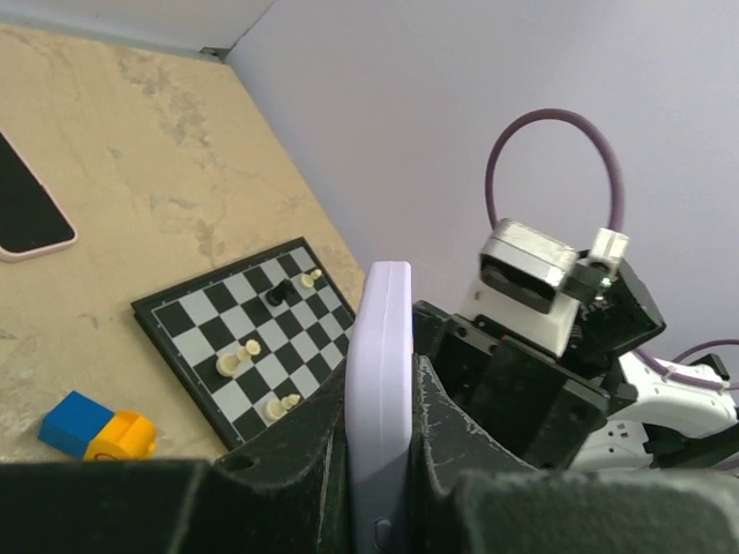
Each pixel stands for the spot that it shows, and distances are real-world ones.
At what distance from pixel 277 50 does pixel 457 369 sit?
2.698ft

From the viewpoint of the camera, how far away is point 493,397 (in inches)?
10.03

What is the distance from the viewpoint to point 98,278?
52.9 centimetres

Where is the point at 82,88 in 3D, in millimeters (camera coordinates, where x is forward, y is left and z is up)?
(644, 352, 233)

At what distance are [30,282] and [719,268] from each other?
0.841m

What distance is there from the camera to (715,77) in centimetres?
63.4

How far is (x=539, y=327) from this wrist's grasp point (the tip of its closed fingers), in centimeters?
13.5

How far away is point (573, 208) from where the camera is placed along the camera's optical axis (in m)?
0.747

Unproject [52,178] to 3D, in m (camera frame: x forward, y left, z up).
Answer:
(0.551, 0.331, 0.103)

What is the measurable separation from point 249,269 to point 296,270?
0.084 metres

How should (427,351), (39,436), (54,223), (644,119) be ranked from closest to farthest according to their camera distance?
(427,351) → (39,436) → (54,223) → (644,119)

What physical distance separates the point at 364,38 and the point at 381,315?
0.835 meters

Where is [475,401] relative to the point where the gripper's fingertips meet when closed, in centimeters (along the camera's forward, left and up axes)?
(11.1, -5.1, -4.1)

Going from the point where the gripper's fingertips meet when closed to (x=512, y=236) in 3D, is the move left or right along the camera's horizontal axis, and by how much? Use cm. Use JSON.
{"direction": "right", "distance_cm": 6.2}

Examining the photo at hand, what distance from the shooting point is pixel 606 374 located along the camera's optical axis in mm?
357

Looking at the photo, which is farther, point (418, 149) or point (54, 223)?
point (418, 149)

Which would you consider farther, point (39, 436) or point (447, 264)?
point (447, 264)

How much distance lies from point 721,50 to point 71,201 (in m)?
0.824

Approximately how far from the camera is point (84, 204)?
0.561 metres

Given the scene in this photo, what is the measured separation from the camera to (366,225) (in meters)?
0.911

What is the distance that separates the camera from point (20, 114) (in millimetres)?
560

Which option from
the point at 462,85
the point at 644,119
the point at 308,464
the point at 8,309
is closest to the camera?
the point at 308,464

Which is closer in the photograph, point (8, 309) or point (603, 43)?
point (8, 309)

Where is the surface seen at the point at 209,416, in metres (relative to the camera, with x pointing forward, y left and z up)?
(0.522, 0.162, -0.143)

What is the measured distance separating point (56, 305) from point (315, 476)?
50.3 cm

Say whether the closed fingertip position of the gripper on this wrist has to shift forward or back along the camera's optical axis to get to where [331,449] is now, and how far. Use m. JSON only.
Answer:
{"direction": "back", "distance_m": 0.065}

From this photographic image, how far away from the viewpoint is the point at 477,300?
0.268 metres
